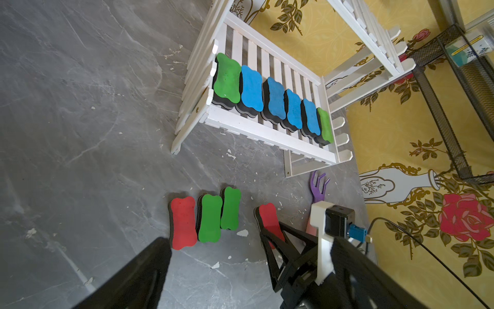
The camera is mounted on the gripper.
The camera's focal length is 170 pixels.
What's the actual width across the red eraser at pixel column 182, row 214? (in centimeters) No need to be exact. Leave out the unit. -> 4
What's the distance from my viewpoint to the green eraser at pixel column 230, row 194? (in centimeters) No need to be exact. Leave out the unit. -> 33
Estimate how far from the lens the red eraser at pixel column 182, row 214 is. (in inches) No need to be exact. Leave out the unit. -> 11
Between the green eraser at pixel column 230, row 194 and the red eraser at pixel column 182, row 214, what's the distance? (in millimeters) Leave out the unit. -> 92
